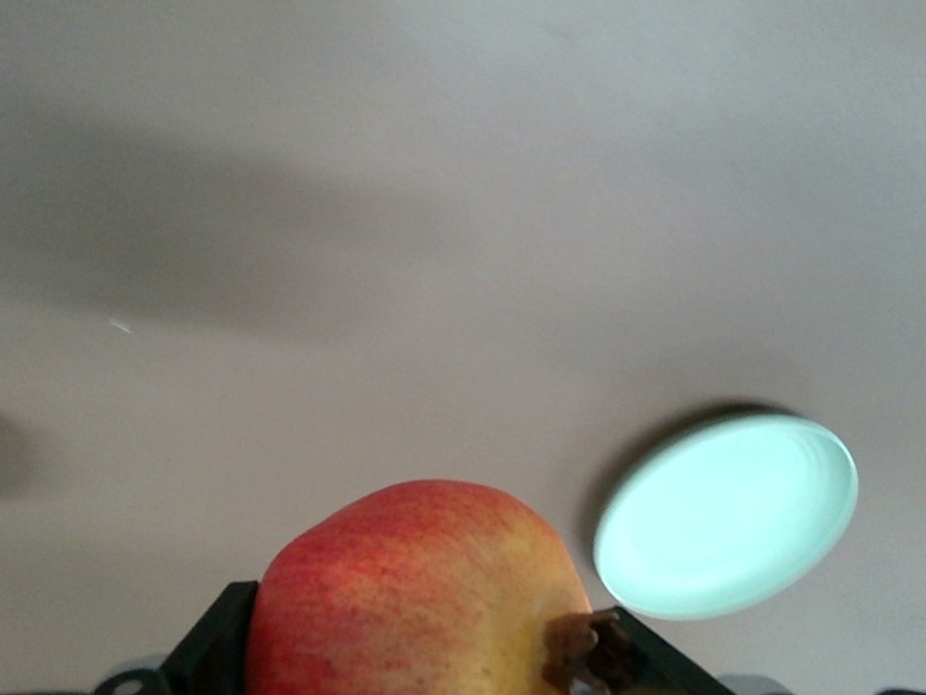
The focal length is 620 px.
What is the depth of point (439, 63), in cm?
31.4
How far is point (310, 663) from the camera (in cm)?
11.8
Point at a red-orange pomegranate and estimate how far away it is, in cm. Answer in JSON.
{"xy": [417, 622], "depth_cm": 11.8}
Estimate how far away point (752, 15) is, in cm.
32.3
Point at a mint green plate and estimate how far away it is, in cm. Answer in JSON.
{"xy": [728, 516], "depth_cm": 52.6}
